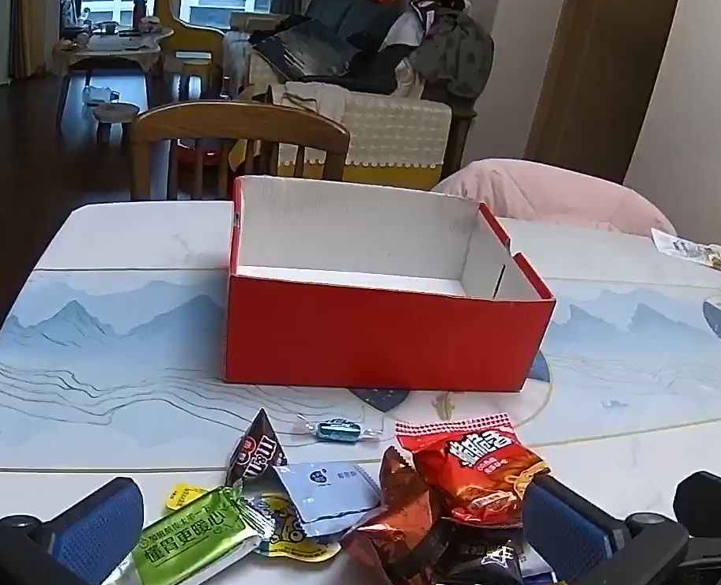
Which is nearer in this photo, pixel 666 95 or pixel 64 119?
pixel 666 95

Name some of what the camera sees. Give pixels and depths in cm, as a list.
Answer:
- dark triangular packet (258, 448): 39.8 cm
- pink-draped chair (555, 195): 111.2 cm
- wrapped blue candy (339, 429): 46.1 cm
- pale blue sachet (330, 495): 38.5 cm
- brown foil pack (398, 540): 32.7 cm
- table (120, 321): 55.0 cm

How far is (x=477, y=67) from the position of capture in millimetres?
2270

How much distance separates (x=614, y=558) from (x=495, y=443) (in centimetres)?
34.0

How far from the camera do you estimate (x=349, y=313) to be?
473 mm

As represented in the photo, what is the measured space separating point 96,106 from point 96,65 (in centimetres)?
31.3

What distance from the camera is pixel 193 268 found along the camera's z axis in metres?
0.653

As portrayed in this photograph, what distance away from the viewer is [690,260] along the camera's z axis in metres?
0.988

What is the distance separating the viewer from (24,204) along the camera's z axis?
2329 millimetres

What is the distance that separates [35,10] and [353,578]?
5.125m

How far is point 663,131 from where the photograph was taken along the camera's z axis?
138.3 cm

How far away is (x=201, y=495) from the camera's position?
1.253ft

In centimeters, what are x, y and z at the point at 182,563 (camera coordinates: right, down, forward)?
(-10.9, 16.6, 32.5)

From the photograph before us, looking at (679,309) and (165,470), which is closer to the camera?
(165,470)

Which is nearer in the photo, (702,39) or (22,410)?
(22,410)

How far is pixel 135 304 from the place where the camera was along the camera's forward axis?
57.8cm

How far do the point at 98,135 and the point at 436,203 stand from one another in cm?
310.7

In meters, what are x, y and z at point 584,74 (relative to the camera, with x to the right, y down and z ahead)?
(1.028, -1.013, 2.457)
